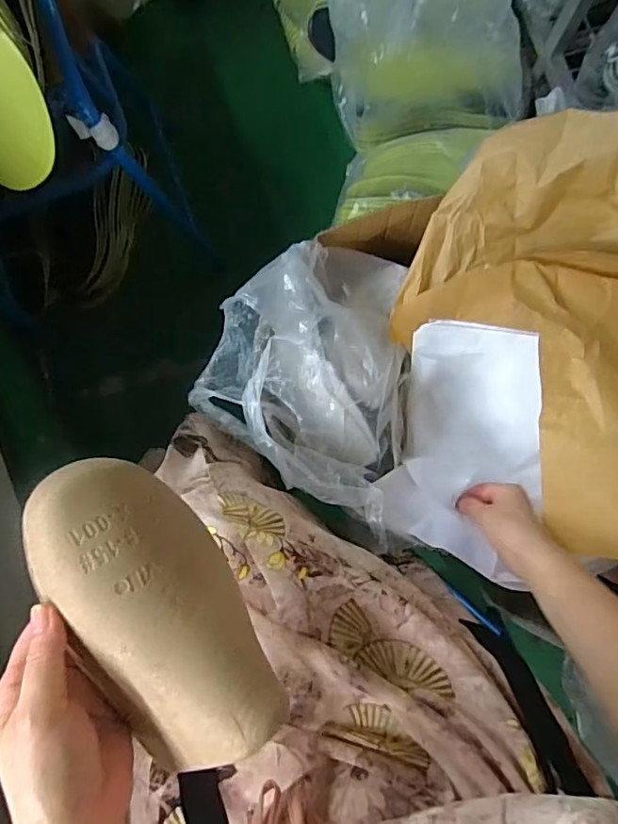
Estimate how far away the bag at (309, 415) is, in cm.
62.6
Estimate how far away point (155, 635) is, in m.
0.291
